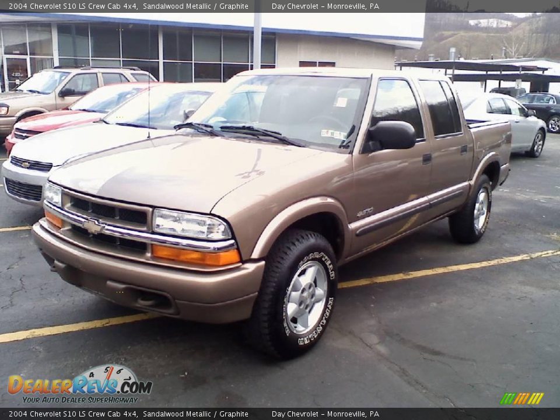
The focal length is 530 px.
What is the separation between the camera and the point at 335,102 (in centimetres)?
413

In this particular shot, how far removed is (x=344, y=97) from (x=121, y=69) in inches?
395

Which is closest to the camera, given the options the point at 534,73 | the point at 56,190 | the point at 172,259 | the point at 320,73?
the point at 172,259

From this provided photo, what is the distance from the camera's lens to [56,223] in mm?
3600

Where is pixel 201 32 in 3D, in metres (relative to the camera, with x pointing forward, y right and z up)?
(22.81, -3.40, 7.67)

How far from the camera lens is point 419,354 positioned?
3627mm

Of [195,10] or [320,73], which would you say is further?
[195,10]

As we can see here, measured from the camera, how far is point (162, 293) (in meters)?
2.98

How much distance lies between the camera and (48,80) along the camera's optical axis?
11.7 metres

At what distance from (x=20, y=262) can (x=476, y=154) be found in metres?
4.81

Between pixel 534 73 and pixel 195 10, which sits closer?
pixel 195 10

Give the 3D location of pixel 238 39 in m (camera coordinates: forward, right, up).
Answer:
(23.70, -1.85, 7.65)

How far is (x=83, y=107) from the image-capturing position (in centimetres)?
869

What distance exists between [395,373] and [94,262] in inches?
79.2

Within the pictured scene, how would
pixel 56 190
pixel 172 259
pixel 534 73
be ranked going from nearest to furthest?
pixel 172 259 → pixel 56 190 → pixel 534 73

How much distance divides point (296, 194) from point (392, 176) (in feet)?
4.09

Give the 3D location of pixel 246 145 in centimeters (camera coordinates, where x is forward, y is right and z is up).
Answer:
(388, -25, 47)

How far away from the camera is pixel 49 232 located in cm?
359

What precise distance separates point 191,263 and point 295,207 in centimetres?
75

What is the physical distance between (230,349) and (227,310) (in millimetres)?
731

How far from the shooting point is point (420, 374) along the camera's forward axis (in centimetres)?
338

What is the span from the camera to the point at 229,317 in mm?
3039
